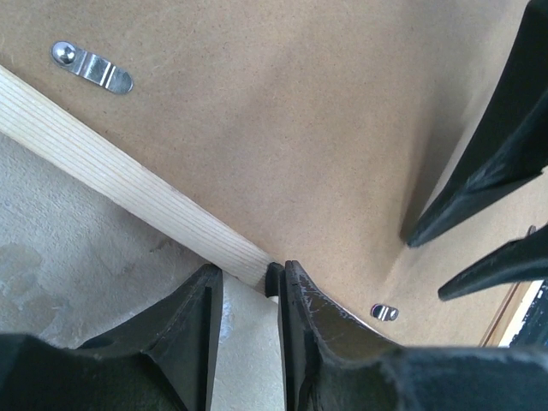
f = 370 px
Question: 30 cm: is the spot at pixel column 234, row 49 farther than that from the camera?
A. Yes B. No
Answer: B. No

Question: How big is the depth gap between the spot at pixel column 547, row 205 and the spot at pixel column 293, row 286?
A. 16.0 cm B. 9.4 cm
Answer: A. 16.0 cm

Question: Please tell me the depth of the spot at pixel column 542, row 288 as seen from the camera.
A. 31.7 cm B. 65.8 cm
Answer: A. 31.7 cm

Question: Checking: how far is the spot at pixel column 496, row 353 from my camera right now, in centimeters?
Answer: 3.2 cm

